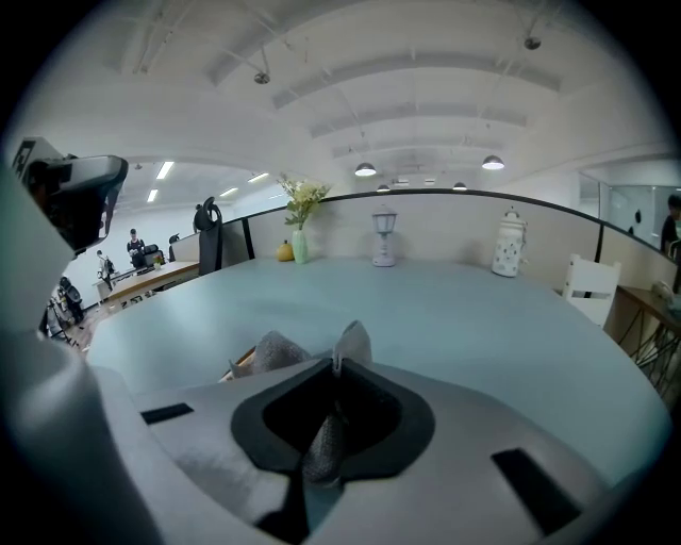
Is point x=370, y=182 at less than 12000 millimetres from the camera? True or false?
True.
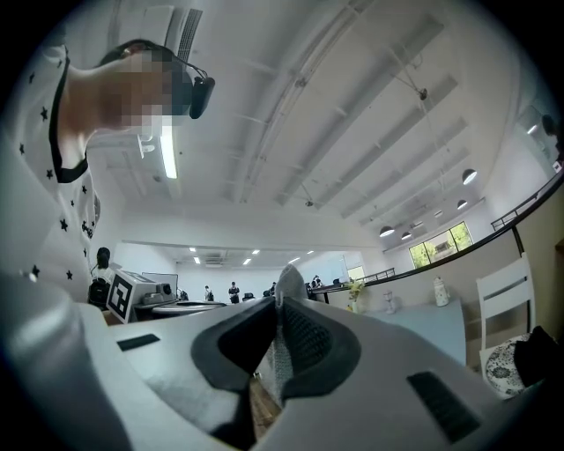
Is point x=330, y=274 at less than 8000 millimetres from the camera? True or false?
True.
